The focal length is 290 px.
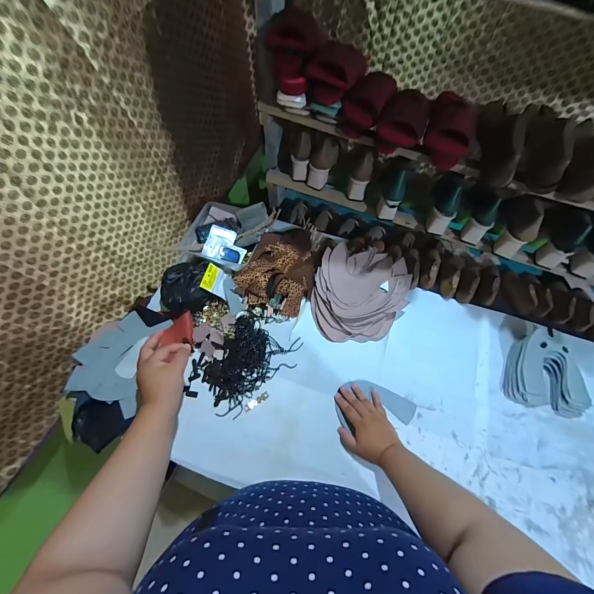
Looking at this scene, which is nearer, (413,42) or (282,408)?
(282,408)

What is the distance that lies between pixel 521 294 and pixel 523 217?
215mm

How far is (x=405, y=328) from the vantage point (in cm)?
74.7

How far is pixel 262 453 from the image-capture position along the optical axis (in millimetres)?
591

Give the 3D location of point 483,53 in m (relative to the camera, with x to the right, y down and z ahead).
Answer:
(0.462, -0.602, 0.712)

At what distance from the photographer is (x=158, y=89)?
640 mm

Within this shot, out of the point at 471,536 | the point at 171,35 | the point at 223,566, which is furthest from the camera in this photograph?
the point at 171,35

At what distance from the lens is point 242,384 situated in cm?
65.7

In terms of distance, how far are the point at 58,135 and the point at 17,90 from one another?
7.7 cm

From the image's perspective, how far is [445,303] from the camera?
2.598ft

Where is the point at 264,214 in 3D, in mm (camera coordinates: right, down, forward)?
(-92, -231, 808)

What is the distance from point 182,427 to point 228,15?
3.282ft

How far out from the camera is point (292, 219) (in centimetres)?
95.3

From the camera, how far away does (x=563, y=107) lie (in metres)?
0.733

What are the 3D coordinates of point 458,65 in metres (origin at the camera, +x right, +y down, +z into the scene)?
(0.418, -0.600, 0.745)

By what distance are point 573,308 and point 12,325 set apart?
1258 millimetres

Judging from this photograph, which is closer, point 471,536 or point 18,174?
point 471,536

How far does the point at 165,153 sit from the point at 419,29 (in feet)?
2.327

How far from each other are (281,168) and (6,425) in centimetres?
92.8

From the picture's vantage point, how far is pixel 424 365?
27.92 inches

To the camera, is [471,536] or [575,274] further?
[575,274]

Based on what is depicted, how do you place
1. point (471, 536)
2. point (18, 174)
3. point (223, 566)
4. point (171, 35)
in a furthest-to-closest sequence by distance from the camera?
point (171, 35), point (18, 174), point (471, 536), point (223, 566)

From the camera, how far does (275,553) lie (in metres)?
0.250
